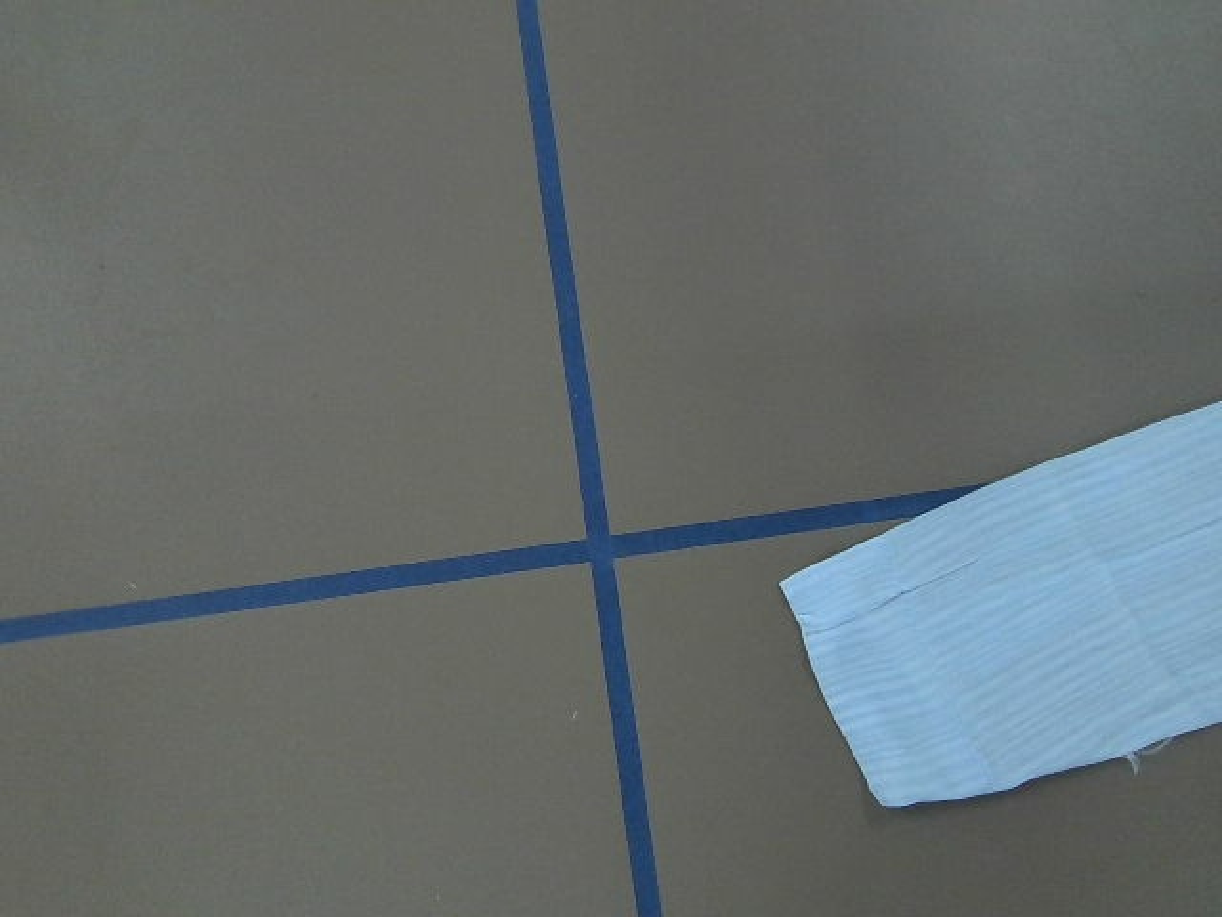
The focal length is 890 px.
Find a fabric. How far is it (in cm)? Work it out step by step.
Position in the image: (1028, 631)
Endpoints: (997, 485), (1097, 761)
Apparent size = √((1097 − 997)² + (761 − 485)²) = 294 px
Real size ≈ 11.9 cm
Depth = focal length × real size ÷ apparent size = 890 × 11.9 ÷ 294 = 36.0 cm
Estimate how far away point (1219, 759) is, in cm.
36.4
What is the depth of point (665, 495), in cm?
38.3
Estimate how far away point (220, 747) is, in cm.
36.8
